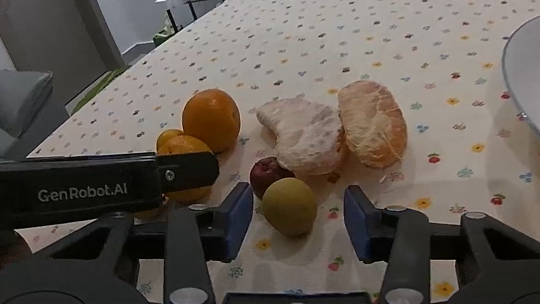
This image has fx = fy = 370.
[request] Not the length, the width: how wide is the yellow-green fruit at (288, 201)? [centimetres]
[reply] Around 2.5 centimetres across.
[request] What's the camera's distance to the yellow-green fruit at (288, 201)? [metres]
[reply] Roughly 0.165 metres from the viewpoint.
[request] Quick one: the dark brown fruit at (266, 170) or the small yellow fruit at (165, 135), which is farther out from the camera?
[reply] The small yellow fruit lies farther out.
